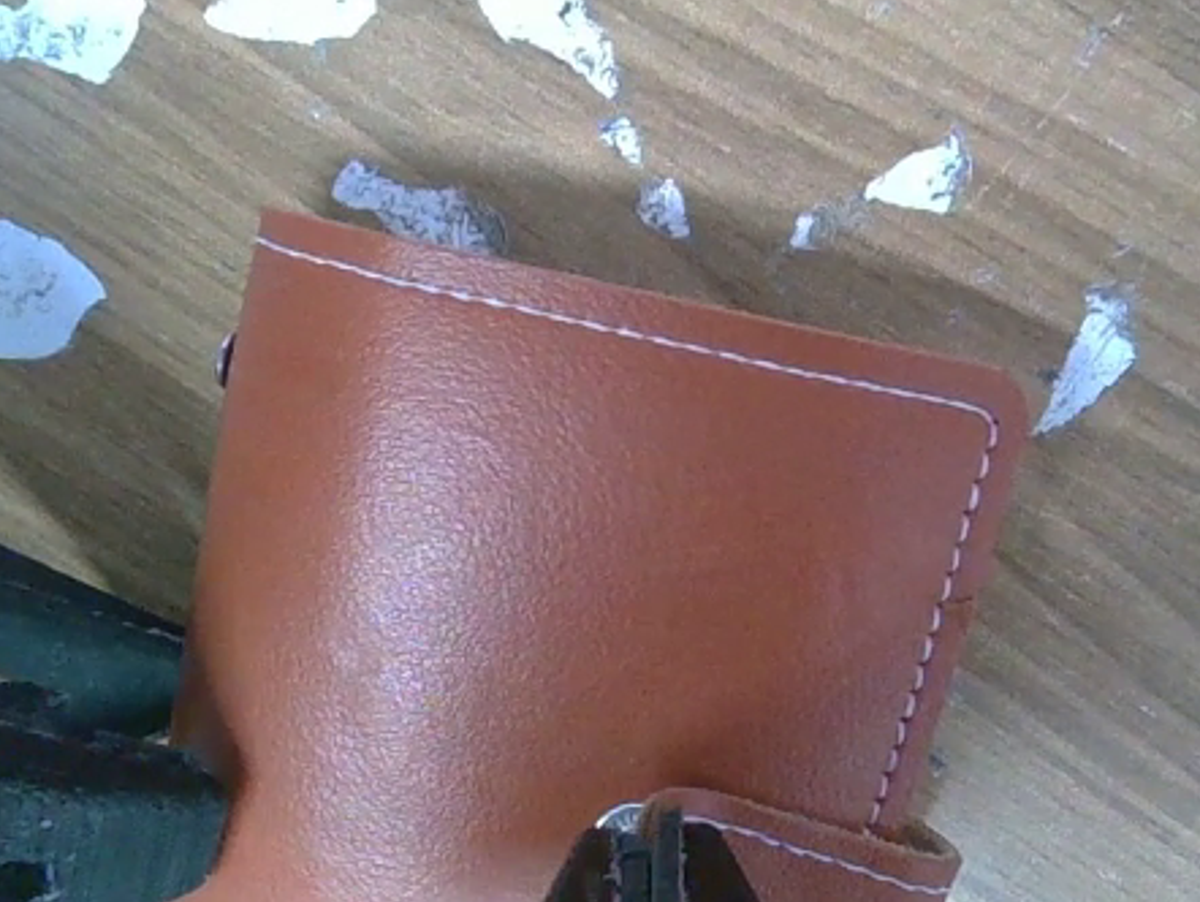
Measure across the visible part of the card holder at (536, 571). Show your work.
True size ≈ 7.4 cm
Edge pixels: (189, 679), (918, 794)
Size in the image = √((918 - 189)² + (794 - 679)²) = 738 px
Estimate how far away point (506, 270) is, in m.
0.093
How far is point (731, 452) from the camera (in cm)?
9.4
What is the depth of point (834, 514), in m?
0.095
